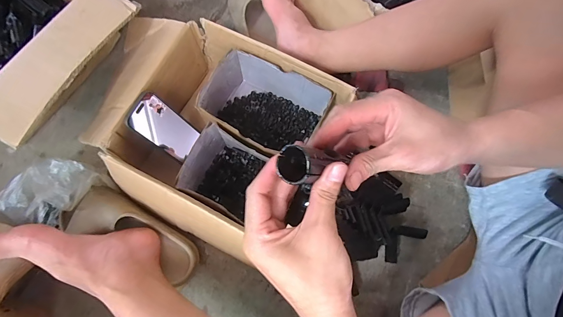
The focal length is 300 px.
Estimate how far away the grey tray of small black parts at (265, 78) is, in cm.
57.2
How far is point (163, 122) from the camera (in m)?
0.527
